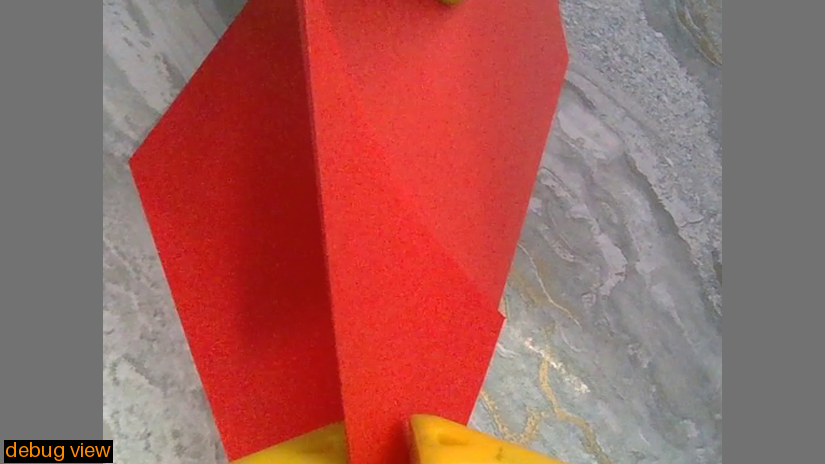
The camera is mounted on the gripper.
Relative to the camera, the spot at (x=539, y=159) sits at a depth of 6.0in.
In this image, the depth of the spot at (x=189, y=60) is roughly 5.1in.
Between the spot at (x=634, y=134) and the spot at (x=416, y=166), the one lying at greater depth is the spot at (x=634, y=134).
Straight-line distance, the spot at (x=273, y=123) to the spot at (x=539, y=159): 3.1in.
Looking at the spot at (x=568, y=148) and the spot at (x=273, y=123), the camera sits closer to the spot at (x=273, y=123).
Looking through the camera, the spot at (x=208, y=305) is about 4.1in away.
